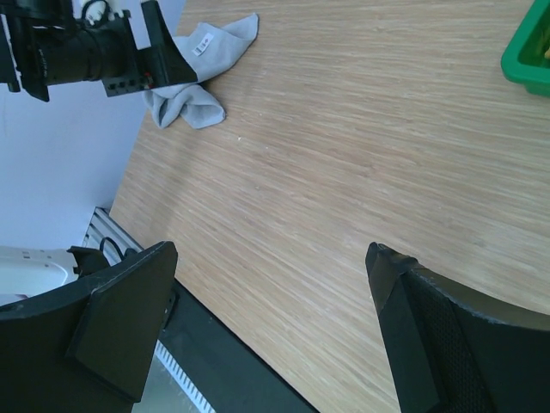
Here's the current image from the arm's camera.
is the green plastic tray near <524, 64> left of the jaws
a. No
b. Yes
a.

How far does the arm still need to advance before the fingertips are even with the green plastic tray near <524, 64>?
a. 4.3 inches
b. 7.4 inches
b.

